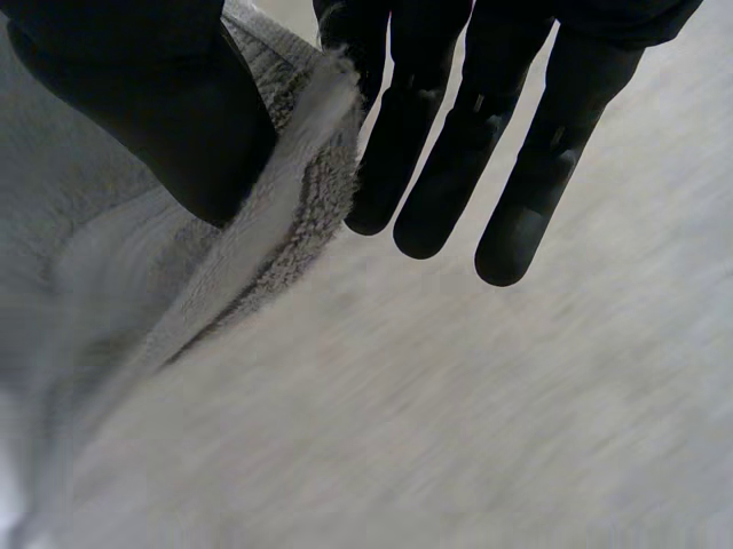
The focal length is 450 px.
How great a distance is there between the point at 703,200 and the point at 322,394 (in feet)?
1.937

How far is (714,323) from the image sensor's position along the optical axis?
22.60 inches

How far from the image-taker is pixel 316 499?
0.466 metres

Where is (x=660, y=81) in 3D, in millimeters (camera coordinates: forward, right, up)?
(689, 459, 292)

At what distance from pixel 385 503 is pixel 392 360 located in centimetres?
15.0

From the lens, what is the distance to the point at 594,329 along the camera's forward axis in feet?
1.820

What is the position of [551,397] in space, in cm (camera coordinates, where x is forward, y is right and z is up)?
(52.4, 22.0, -14.8)

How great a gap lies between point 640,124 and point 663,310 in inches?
11.16

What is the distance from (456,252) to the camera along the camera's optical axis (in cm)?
56.8

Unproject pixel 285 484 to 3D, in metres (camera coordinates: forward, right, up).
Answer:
(0.467, -0.080, -0.223)

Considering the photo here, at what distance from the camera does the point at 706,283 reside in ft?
1.937

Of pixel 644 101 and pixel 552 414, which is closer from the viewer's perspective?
pixel 552 414

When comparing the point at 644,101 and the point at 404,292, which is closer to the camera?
the point at 404,292

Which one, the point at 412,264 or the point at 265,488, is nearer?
the point at 265,488

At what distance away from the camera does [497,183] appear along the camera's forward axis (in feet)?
1.982

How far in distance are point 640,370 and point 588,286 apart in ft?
0.383

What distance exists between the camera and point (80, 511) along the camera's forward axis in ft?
1.450

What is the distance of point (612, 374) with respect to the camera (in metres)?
0.540

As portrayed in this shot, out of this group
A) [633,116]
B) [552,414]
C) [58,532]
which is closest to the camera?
[58,532]

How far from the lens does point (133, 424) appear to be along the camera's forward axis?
0.470 meters

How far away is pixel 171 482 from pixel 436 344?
0.319 meters

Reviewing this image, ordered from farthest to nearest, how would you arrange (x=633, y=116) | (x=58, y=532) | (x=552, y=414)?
(x=633, y=116) → (x=552, y=414) → (x=58, y=532)

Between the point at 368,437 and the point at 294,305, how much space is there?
0.168 meters
